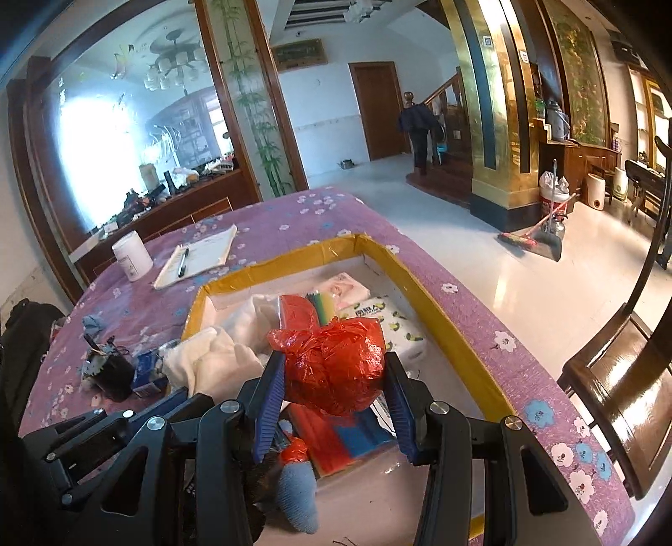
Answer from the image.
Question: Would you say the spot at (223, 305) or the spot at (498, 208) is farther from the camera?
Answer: The spot at (498, 208).

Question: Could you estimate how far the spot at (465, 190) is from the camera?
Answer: About 86.4 inches.

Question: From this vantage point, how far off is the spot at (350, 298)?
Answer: About 9.7 inches.

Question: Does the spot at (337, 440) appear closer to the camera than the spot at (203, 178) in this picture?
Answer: Yes.

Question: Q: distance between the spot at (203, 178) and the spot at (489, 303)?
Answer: About 64.4 inches.

